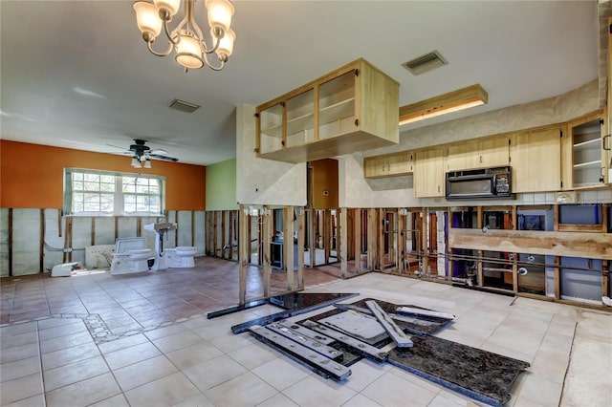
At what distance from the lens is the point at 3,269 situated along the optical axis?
5.89m

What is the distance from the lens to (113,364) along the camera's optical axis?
96.1 inches

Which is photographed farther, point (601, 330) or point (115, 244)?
point (115, 244)

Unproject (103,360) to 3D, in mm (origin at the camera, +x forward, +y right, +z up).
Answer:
(2512, -1763, -1371)

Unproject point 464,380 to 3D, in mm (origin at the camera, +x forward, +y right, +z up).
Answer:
(2084, 1145, -1283)

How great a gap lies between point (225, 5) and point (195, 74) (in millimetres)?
1585

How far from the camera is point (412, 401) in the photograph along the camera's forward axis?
6.33 feet

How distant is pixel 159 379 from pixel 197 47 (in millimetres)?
2450

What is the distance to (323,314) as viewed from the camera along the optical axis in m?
3.47

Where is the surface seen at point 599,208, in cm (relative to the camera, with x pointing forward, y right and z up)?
(379, 385, -7)

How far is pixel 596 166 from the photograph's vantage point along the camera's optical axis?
3.65 metres

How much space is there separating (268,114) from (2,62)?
276 cm

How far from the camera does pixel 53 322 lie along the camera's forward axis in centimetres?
340

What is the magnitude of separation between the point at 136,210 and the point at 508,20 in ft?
27.4

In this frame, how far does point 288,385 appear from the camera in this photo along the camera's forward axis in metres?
2.12

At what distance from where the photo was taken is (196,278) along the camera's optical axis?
5723 millimetres

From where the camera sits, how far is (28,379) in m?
2.23

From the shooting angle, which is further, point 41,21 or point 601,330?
point 601,330

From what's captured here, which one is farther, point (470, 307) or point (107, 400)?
point (470, 307)

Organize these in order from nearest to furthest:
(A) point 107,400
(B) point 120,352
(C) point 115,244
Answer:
(A) point 107,400 → (B) point 120,352 → (C) point 115,244

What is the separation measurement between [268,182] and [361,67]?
2.11m

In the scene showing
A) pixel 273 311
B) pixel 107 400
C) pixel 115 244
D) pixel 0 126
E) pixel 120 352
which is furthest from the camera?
pixel 115 244

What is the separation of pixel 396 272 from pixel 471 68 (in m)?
4.02
